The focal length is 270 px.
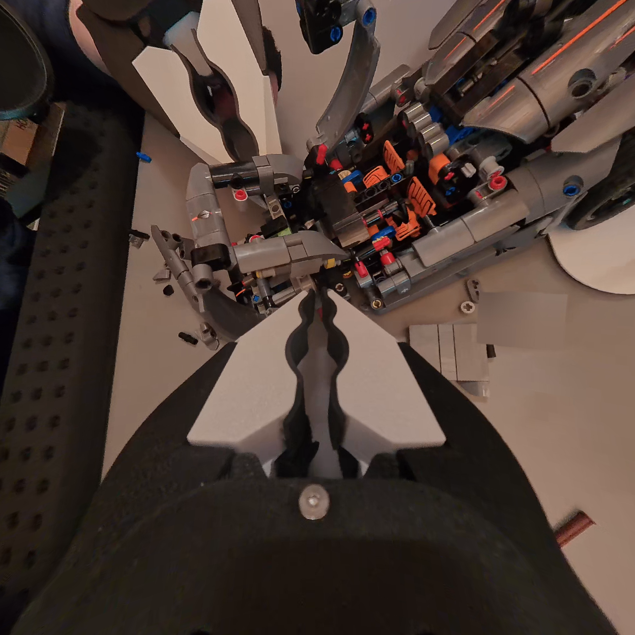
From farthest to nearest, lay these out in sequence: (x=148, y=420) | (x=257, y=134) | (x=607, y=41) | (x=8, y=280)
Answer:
(x=8, y=280)
(x=257, y=134)
(x=607, y=41)
(x=148, y=420)

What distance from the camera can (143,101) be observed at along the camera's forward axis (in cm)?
15.6

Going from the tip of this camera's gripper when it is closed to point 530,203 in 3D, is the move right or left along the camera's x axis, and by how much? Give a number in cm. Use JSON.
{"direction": "right", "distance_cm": 10.0}

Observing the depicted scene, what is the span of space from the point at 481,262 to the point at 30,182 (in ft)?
2.38

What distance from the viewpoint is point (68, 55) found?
0.24 meters

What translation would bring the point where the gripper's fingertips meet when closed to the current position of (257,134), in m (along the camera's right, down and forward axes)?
(-0.037, -0.095, 0.008)

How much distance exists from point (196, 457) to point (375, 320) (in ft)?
0.45

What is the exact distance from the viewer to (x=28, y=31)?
20.9cm

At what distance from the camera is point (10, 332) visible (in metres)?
0.25

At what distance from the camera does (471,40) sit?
125 millimetres

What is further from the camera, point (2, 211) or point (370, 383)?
point (2, 211)

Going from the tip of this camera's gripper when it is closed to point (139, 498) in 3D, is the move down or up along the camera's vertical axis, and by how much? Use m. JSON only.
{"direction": "down", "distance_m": 0.051}

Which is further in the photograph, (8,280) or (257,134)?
(8,280)

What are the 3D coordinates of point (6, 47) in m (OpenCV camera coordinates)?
(-0.264, -0.229, 0.226)

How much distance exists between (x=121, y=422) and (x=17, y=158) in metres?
2.33

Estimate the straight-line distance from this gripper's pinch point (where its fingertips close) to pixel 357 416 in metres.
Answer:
0.09

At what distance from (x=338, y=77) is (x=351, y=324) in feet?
0.82

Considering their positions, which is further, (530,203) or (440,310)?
(440,310)

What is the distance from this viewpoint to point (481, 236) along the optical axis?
0.13m

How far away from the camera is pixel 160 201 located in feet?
0.84

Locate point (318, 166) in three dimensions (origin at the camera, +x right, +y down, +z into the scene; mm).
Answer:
(1, -91, 160)

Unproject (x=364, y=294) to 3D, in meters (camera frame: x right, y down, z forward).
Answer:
(0.032, -0.015, 0.180)

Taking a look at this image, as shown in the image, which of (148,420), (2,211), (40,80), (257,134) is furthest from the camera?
(2,211)

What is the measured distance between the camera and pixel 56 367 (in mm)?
213

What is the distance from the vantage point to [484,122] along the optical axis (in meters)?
0.12

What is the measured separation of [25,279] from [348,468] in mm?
338

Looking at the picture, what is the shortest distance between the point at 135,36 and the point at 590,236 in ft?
0.91
